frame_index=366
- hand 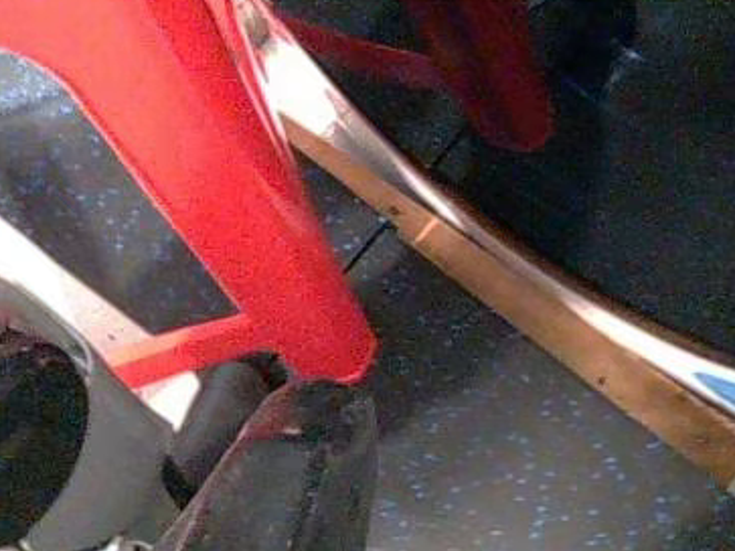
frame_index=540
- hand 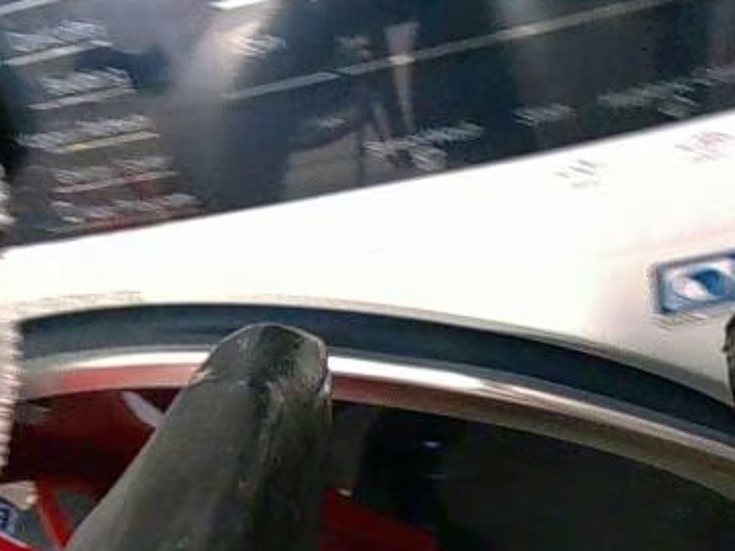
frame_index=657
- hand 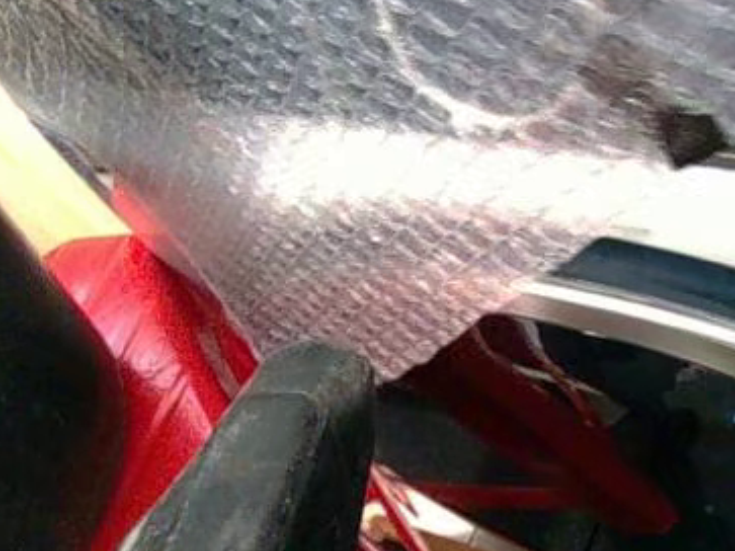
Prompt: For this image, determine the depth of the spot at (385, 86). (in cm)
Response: about 17.2 centimeters

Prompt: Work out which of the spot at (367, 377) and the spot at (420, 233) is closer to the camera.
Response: the spot at (367, 377)

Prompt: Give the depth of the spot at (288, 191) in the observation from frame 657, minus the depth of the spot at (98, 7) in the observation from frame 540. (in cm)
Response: 5.4 centimeters

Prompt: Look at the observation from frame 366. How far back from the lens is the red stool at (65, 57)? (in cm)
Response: about 34.0 centimeters

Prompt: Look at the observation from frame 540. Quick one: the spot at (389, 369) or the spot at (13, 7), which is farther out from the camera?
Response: the spot at (389, 369)

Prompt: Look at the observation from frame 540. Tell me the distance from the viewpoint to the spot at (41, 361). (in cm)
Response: about 27.6 centimeters

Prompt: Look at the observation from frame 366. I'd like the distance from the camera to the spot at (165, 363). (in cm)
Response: about 55.7 centimeters

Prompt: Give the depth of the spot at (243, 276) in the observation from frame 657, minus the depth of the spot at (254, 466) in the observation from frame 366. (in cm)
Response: 22.2 centimeters

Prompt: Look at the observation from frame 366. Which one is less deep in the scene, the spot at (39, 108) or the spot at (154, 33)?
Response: the spot at (154, 33)

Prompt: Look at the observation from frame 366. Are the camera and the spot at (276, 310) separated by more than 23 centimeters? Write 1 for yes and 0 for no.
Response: 1

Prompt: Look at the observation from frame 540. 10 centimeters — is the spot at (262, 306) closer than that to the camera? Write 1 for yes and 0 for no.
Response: 0

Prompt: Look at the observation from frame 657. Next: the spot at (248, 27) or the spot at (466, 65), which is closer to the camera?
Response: the spot at (466, 65)

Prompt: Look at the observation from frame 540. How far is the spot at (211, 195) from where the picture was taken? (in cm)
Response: about 21.6 centimeters

